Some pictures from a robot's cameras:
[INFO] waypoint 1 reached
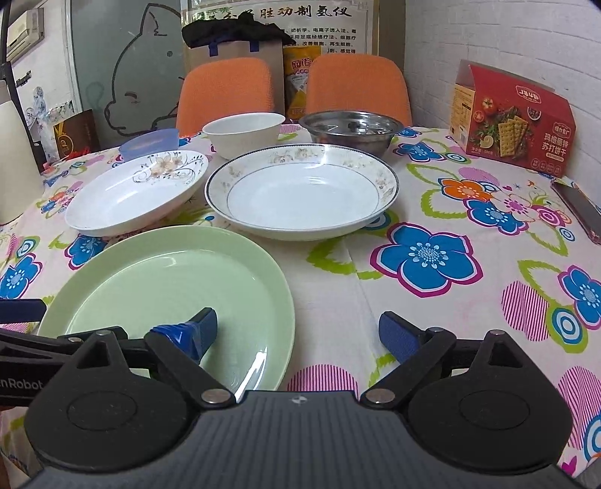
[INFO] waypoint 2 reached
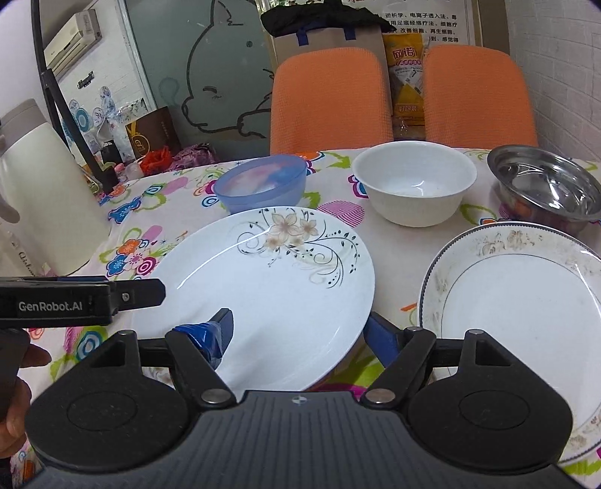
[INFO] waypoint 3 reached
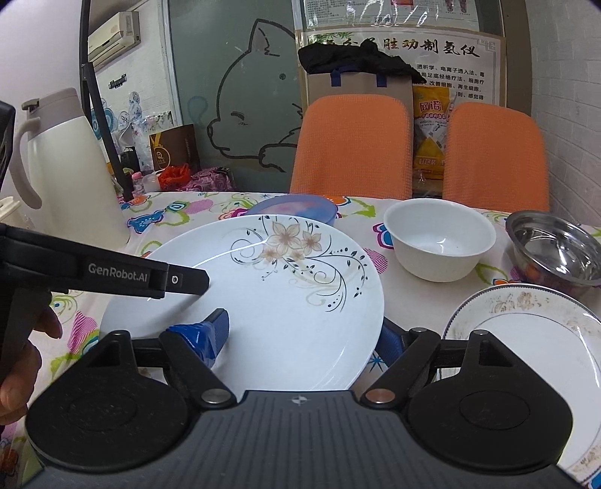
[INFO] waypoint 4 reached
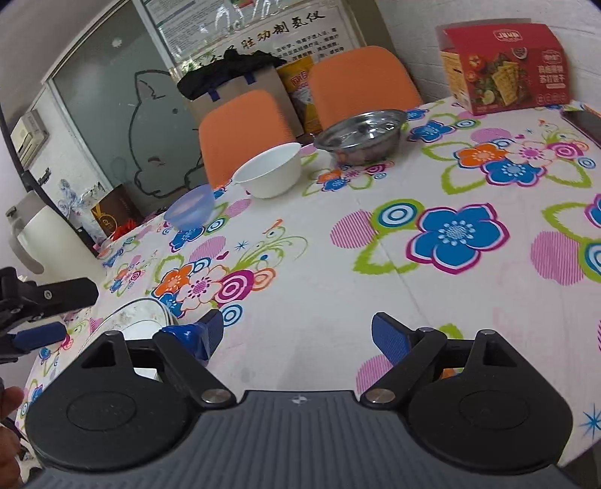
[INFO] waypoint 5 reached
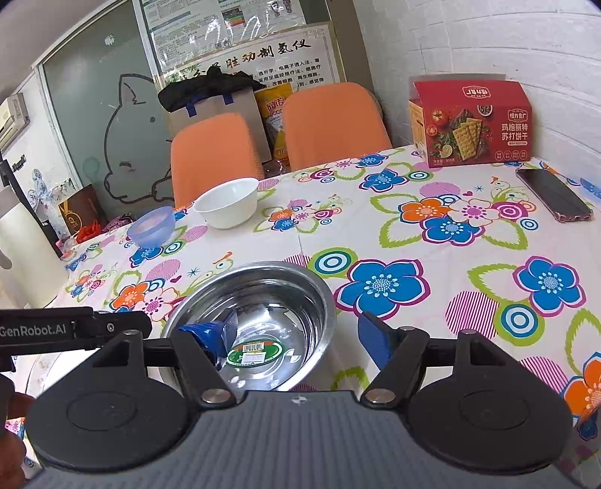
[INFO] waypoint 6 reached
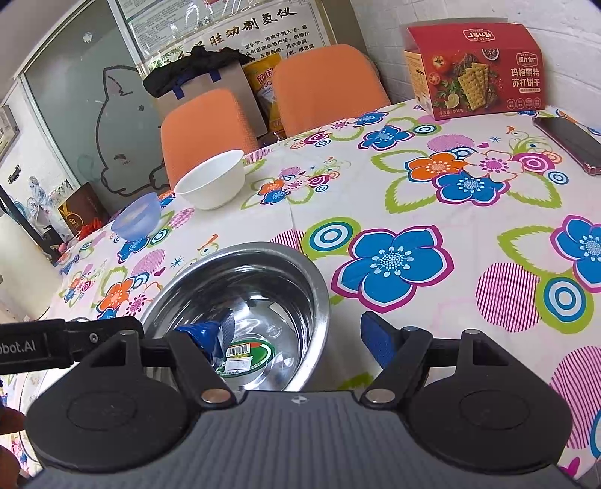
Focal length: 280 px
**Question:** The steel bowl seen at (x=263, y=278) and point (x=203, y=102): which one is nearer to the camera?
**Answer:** the steel bowl seen at (x=263, y=278)

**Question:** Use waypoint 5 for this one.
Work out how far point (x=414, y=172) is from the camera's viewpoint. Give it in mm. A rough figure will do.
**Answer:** 455 millimetres

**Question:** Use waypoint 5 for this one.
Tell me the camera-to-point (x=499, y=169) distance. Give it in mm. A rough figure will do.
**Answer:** 396 millimetres

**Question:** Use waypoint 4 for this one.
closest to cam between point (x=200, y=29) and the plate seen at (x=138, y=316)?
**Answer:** the plate seen at (x=138, y=316)

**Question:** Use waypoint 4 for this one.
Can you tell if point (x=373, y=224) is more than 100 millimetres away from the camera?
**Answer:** yes

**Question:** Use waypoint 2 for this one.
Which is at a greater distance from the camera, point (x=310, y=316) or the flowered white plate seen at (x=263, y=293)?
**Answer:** the flowered white plate seen at (x=263, y=293)

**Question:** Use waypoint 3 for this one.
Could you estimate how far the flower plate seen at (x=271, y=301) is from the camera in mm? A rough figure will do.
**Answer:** 171 millimetres

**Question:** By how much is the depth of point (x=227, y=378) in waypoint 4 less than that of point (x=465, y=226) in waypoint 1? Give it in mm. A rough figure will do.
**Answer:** 38 millimetres

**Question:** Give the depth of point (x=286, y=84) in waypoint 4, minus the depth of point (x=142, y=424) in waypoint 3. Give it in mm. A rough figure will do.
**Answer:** 1142 millimetres

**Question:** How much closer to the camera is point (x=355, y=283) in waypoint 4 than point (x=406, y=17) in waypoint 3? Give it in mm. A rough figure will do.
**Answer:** 634 millimetres

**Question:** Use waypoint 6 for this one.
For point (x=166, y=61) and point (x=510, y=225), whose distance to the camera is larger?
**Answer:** point (x=166, y=61)

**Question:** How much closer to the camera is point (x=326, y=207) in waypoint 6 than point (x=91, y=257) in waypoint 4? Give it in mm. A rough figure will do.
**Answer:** 184 millimetres

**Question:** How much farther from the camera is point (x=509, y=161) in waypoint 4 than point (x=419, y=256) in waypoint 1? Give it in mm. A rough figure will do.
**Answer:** 44 millimetres

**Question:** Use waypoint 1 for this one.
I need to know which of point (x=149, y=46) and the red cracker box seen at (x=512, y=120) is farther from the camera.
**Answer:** point (x=149, y=46)

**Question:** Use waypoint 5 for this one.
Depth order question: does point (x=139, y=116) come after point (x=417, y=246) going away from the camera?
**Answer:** yes

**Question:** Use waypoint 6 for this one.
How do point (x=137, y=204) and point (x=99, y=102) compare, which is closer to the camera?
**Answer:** point (x=137, y=204)

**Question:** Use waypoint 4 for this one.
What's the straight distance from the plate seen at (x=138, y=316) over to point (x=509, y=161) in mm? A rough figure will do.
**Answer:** 462 millimetres

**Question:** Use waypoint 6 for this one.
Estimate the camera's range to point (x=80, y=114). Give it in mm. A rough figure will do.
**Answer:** 1169 millimetres

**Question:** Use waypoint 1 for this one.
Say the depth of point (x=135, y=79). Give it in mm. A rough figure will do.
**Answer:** 1198 millimetres

